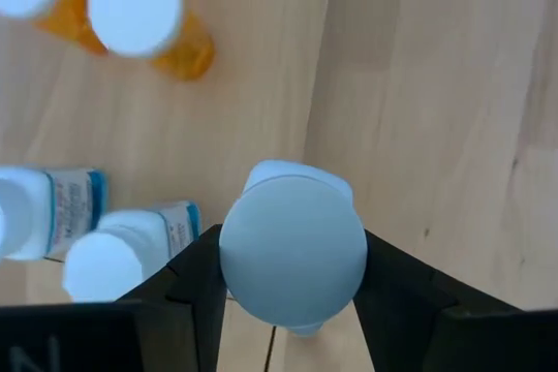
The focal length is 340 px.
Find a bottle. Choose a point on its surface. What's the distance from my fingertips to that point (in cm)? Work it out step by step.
Where the fingertips would meet: pixel (291, 248), depth ≈ 11.0 cm
Bottle: pixel (12, 215), depth ≈ 15.1 cm
Forward = object depth - fingertip depth = 15.1 - 11.0 = 4.1 cm
Right of the fingertips ≈ -12.3 cm
Down from the fingertips ≈ -0.7 cm
Straight-line distance = sqrt(forward^2 + right^2 + down^2) = sqrt(4.1^2 + (-12.3)^2 + (-0.7)^2) = 13.0 cm
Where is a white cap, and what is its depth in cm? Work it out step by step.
Location: (136, 25)
Opposite edges: (93, 28), (180, 28)
Span in pixels = 180 - 93 = 87 px
Physical span ≈ 4.1 cm
Distance = focal length * physical span / span in pixels = 340 * 4.1 / 87 = 16.0 cm
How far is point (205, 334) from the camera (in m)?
0.069
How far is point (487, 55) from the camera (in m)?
0.234
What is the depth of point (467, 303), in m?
0.060
